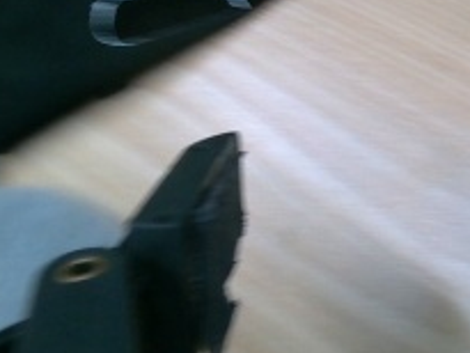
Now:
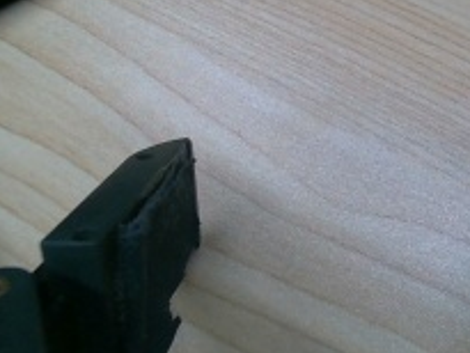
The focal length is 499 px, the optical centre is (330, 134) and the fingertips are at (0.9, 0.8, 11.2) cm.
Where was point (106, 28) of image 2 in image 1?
[244, 90]
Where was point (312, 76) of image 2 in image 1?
[412, 141]
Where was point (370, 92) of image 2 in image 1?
[458, 158]
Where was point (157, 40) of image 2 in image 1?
[286, 102]
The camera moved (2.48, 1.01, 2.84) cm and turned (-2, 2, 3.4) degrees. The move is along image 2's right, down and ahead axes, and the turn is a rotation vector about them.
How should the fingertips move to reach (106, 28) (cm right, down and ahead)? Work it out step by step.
Match in image 1: (244, 90)
Lens distortion: small
Corrected for the turn = (244, 90) rotated by (2, -2, -3.4) degrees = (223, 78)
Parallax in x = 223 - 106 = 117 px
Pixels from centre = 223 - 330 = -107 px
Depth = (focal length * move right - pixels from centre * move ahead) / parallax = (499 * 2.48 - (-107) * 2.84) / 117 = (1237.52 - (-303.88)) / 117 = 1541.4 / 117 = 13.2 cm
Right of the camera = (x - centre x) * depth / focal length = (106 - 330) * 13.2 / 499 = -5.9 cm
Down from the camera = (y - centre y) * depth / focal length = (28 - 134) * 13.2 / 499 = -2.8 cm
Offset = (right, down, depth) - fingertips = (-5.9, -2.8, 13.2) - (0.9, 0.8, 11.2) = (-6.8, -3.6, 2.0) cm
Between the fingers? no
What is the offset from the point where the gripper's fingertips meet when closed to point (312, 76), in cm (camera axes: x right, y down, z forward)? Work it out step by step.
Match in image 1: (412, 141)
Lens distortion: small
Corrected for the turn = (412, 141) rotated by (2, -2, -3.4) degrees = (394, 119)
Parallax in x = 394 - 312 = 82 px
Pixels from centre = 394 - 330 = 64 px
Depth = (focal length * move right - pixels from centre * move ahead) / parallax = (499 * 2.48 - 64 * 2.84) / 82 = (1237.52 - 181.76) / 82 = 1055.76 / 82 = 12.9 cm
Right of the camera = (x - centre x) * depth / focal length = (312 - 330) * 12.9 / 499 = -0.5 cm
Down from the camera = (y - centre y) * depth / focal length = (76 - 134) * 12.9 / 499 = -1.5 cm
Offset = (right, down, depth) - fingertips = (-0.5, -1.5, 12.9) - (0.9, 0.8, 11.2) = (-1.4, -2.3, 1.7) cm
Between the fingers? no
